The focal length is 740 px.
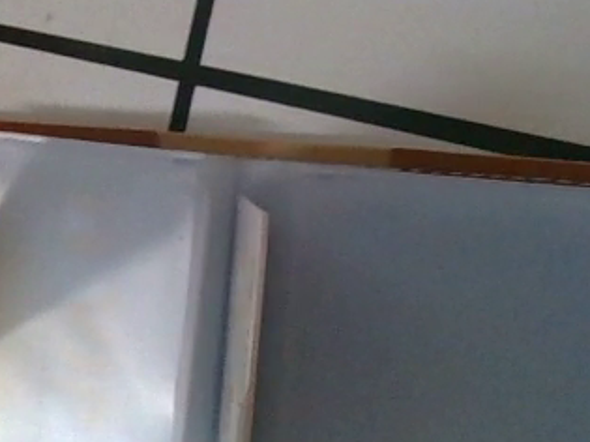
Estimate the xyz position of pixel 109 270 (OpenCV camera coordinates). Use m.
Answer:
(-0.034, 0.009, 0.134)

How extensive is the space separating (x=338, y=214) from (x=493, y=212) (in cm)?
2.4

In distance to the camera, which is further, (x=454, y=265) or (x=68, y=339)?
(x=68, y=339)

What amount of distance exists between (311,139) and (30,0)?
2.80 inches

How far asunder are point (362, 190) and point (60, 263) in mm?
60

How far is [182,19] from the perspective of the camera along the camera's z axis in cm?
14.0

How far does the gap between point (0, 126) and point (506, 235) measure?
10.6cm

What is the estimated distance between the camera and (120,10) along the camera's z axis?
0.145 metres

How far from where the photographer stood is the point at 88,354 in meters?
0.136

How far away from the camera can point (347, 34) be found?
0.128 meters

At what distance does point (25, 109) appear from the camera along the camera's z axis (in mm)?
154

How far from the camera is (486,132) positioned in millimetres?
121

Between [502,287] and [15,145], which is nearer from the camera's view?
[502,287]

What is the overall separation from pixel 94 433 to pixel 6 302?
0.034 m

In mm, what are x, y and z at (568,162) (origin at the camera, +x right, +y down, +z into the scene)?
(39, -8, 113)

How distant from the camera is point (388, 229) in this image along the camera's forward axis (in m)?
0.120

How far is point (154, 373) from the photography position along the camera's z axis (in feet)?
0.422

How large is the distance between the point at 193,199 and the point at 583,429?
6.9cm

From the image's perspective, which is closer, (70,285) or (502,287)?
(502,287)

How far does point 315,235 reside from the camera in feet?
0.406

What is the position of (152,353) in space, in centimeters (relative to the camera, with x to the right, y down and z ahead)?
(-2.5, 2.3, 12.9)
